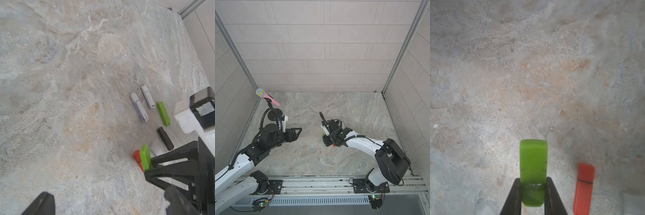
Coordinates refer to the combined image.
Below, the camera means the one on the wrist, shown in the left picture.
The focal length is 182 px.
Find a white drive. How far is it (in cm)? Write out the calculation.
Position in the image: (148, 97)
Edges: (143, 85), (153, 108)
Size in pixels = sqrt((153 - 143)^2 + (108 - 85)^2) = 25 px
Physical size ≈ 5.5 cm
Depth = focal length * physical size / size in pixels = 182 * 5.5 / 25 = 40.0 cm
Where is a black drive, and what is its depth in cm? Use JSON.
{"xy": [165, 139], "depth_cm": 40.5}
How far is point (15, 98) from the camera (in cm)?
25.9
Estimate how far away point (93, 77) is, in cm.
35.9
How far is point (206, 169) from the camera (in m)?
0.21
